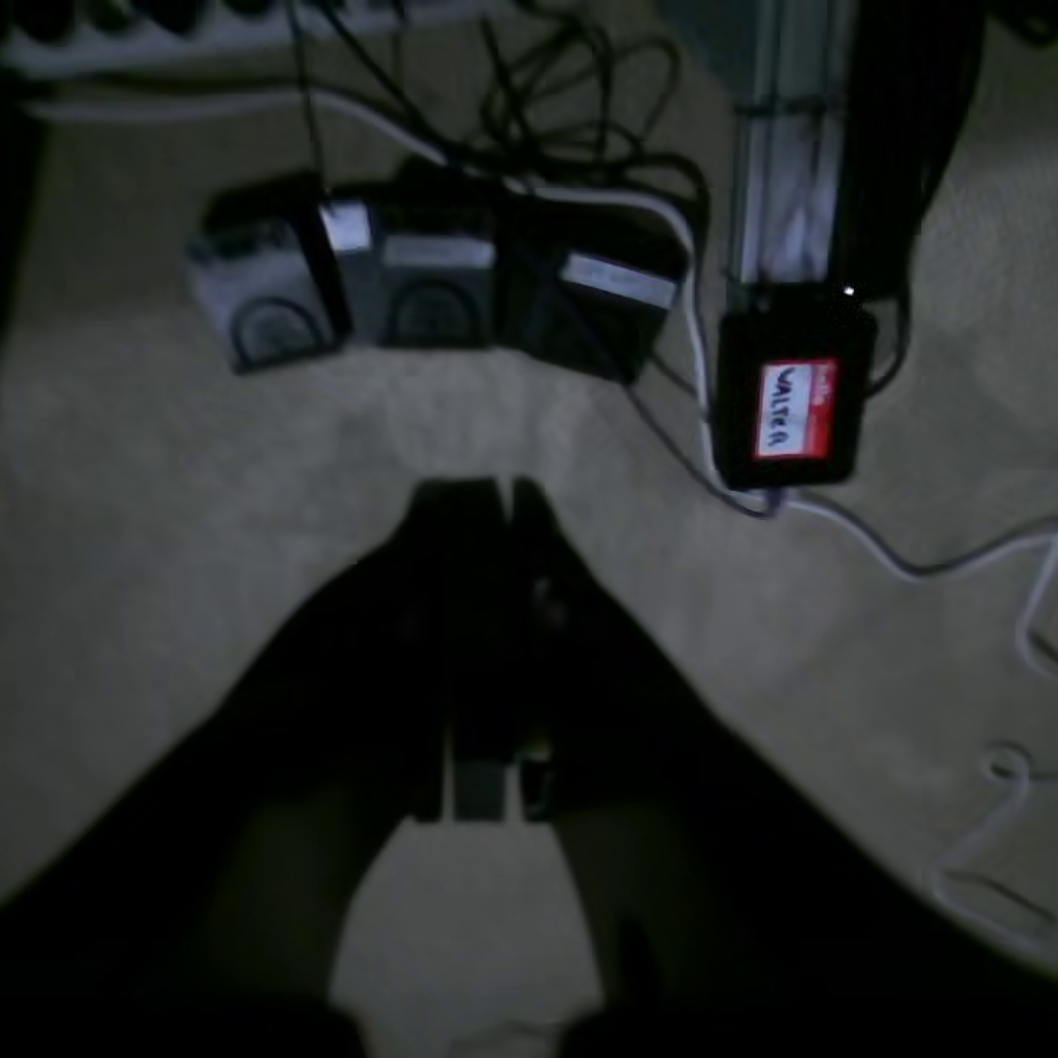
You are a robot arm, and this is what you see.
20 cm: is the labelled box wider than that? Answer: Nope.
How long is the labelled box, measured along its longest visible side (centimeters)? Digits only. Answer: 15.3
